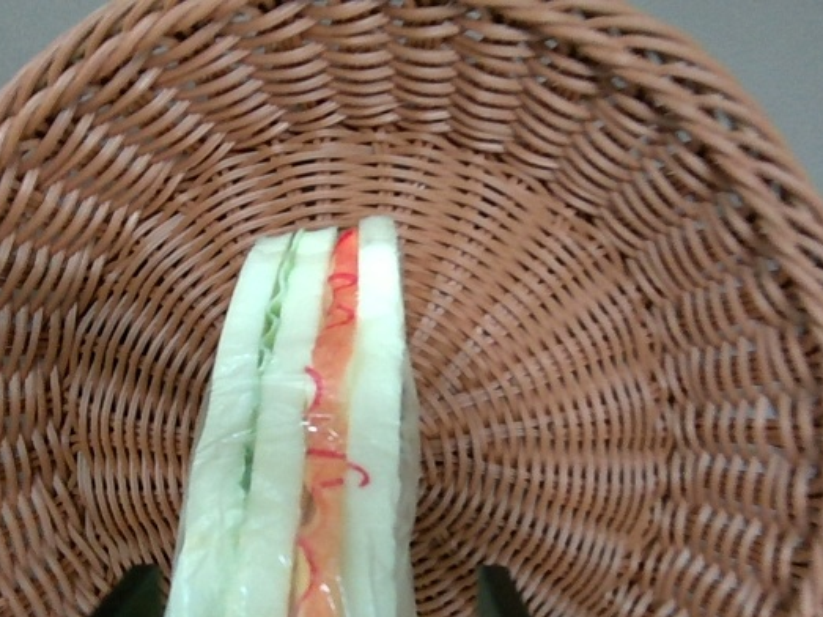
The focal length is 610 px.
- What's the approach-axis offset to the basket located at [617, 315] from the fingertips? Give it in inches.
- 2.2 in
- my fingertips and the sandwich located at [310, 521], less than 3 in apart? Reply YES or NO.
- YES
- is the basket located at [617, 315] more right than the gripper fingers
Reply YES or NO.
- YES
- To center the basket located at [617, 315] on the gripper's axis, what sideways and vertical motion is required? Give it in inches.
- right 3.8 in, up 2.7 in
